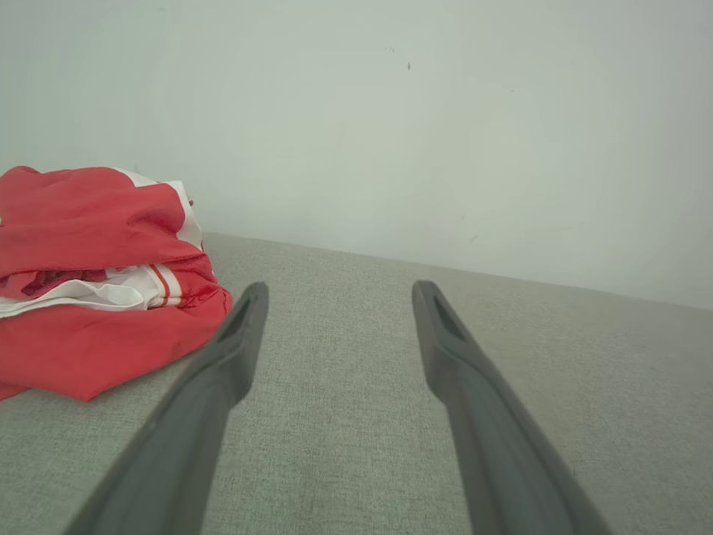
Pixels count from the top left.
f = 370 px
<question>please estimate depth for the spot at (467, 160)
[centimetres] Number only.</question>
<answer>59.3</answer>
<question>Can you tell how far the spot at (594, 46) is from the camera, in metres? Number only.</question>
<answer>0.533</answer>
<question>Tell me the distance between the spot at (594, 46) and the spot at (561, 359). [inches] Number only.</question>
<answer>18.9</answer>
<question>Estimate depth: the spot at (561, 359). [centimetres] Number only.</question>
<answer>34.4</answer>
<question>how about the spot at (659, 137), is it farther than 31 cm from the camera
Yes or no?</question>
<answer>Yes</answer>
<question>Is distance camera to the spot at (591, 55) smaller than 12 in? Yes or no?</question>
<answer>No</answer>
